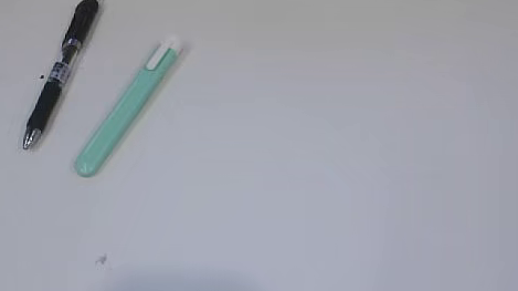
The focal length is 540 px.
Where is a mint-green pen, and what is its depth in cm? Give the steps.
Location: (95, 154)
Endpoints: (80, 174), (177, 37)
Size in the image = sqrt((177 - 80)**2 + (174 - 37)**2) = 168 px
True size ~ 12.5 cm
Depth = focal length * true size / size in the image = 540 * 12.5 / 168 = 40.2 cm
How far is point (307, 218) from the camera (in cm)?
35.1
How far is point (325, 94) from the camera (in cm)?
39.1
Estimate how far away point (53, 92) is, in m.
0.392
